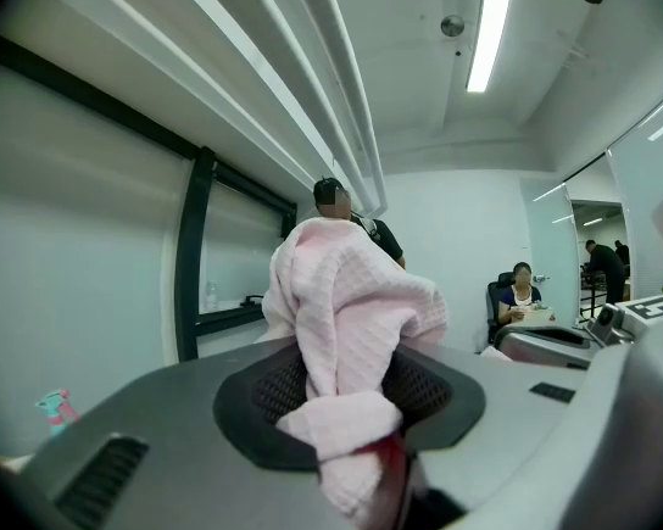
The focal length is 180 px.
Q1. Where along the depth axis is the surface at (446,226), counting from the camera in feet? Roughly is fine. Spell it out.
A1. seven feet

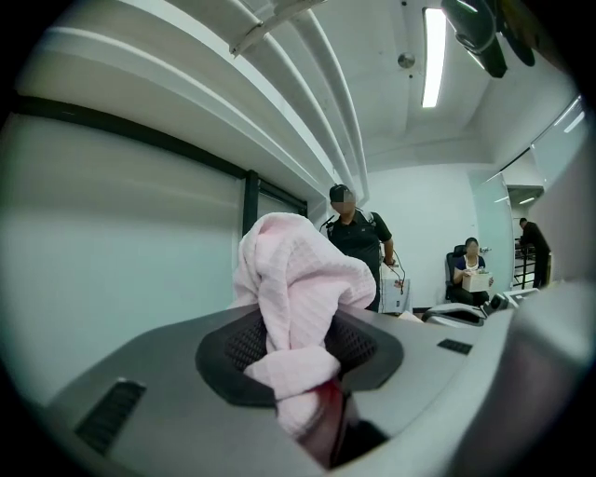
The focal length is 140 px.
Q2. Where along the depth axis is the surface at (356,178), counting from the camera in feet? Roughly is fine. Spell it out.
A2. nine feet

